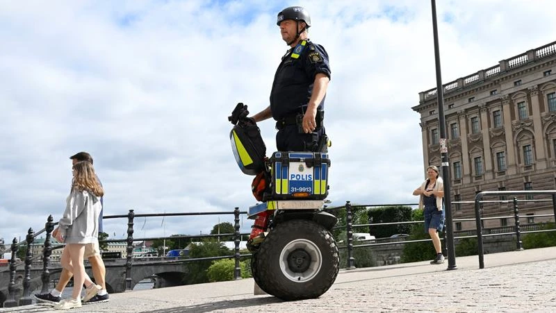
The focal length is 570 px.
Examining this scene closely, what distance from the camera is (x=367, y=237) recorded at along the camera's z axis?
57969mm

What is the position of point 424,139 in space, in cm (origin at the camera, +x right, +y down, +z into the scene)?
(1612, -183, 6303)

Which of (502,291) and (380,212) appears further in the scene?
(380,212)

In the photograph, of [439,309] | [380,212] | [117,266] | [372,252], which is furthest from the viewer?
[380,212]

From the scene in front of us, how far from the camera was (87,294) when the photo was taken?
6.06 meters

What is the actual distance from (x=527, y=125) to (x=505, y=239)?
66.1 ft

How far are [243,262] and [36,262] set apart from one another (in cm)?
2891

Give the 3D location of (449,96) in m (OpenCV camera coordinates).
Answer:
(17.90, -6.32, 60.06)

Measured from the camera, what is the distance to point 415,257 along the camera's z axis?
29609 millimetres

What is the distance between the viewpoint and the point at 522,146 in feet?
170

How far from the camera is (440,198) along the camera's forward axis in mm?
9461

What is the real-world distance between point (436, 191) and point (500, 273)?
3861 millimetres

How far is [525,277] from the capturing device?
201 inches

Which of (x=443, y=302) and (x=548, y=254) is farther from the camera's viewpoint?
(x=548, y=254)

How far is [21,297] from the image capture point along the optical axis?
315 inches

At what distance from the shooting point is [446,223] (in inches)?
341

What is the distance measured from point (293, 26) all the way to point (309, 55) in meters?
0.31

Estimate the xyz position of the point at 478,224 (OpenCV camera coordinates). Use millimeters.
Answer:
(2774, 942, 7953)

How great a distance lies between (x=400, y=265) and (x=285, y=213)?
6.20 meters

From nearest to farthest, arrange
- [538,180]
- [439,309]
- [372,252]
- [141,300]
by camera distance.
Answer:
[439,309] → [141,300] → [372,252] → [538,180]

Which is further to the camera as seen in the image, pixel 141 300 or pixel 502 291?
pixel 141 300

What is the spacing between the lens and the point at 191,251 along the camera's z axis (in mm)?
67438

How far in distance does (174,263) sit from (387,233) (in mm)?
66373
